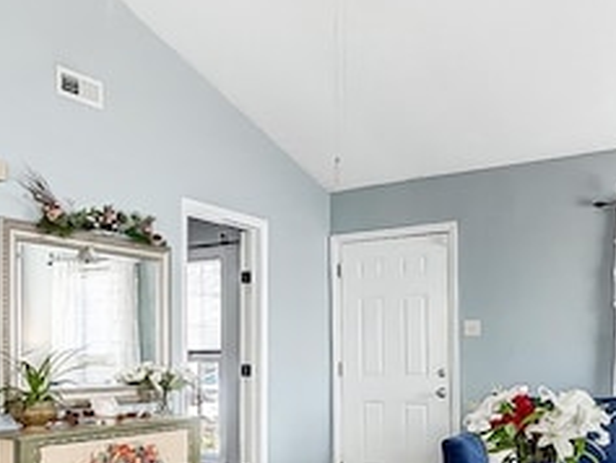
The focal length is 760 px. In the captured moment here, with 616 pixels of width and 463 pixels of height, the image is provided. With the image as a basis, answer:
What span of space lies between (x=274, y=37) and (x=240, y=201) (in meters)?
1.07

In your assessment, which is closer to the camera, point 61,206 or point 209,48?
point 61,206

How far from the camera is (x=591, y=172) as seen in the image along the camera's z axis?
16.3 ft

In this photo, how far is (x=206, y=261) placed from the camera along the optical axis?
21.6 feet

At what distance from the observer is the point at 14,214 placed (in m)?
3.54

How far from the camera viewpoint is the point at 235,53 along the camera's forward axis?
4.59 meters

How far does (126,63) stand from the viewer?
4.29m

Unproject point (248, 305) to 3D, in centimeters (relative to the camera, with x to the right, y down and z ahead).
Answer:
(-41, 52, 512)

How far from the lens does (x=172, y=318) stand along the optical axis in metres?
4.35

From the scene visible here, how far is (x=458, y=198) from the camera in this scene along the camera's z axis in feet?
17.8

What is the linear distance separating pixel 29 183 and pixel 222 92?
1.65 m

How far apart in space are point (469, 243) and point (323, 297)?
117 cm

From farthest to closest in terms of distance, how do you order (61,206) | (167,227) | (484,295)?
(484,295) → (167,227) → (61,206)

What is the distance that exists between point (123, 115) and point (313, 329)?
7.15 ft

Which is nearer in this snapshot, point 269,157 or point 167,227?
point 167,227

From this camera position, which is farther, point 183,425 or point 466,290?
point 466,290

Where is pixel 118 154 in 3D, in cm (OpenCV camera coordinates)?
(-101, -38, 415)

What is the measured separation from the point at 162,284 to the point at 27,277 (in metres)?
0.87

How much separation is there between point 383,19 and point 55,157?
1.81 metres

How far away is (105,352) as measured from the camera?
3882mm

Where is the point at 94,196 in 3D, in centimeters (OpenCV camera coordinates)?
(-110, -16, 397)

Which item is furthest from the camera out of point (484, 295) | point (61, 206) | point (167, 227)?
point (484, 295)

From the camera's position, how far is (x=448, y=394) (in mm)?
5229
